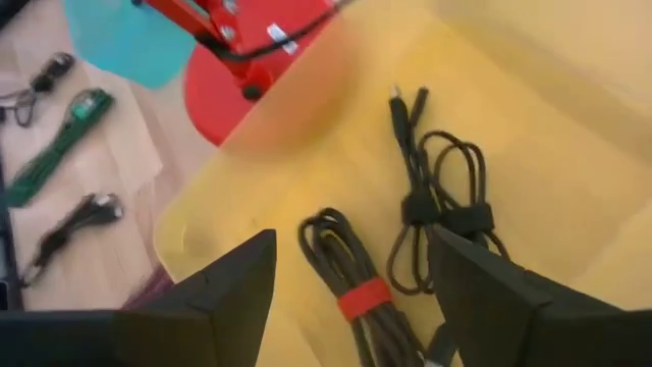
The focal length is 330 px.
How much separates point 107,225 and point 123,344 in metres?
0.31

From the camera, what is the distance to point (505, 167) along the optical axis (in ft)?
0.61

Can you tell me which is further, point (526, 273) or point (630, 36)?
point (630, 36)

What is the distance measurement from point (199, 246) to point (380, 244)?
128 mm

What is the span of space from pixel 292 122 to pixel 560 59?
169mm

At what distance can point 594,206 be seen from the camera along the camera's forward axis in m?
0.17

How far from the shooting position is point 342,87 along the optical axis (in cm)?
23.5

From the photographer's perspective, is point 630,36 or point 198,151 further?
point 198,151

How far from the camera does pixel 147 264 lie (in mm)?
262

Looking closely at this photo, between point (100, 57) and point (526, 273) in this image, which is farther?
point (100, 57)

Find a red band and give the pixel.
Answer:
[359, 297]

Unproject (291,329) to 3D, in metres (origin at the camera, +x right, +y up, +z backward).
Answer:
(-0.019, -0.089, -0.204)

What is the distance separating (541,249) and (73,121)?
0.42 meters

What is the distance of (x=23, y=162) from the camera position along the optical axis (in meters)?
0.37

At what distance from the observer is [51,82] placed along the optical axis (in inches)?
15.33

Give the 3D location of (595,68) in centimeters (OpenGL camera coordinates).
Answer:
(15.5, 6.7, -18.6)

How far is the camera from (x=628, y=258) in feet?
0.51

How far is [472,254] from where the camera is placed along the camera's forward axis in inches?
3.31
